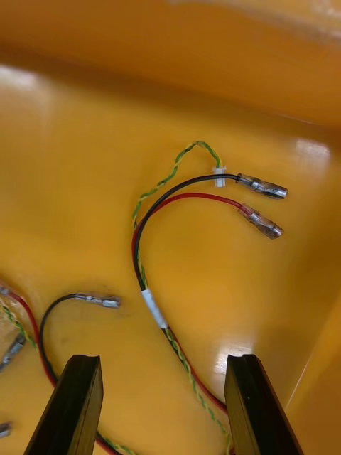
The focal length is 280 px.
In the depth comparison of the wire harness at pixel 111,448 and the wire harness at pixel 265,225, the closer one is the wire harness at pixel 265,225.
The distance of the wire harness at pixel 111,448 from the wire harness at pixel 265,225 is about 15.9 cm.
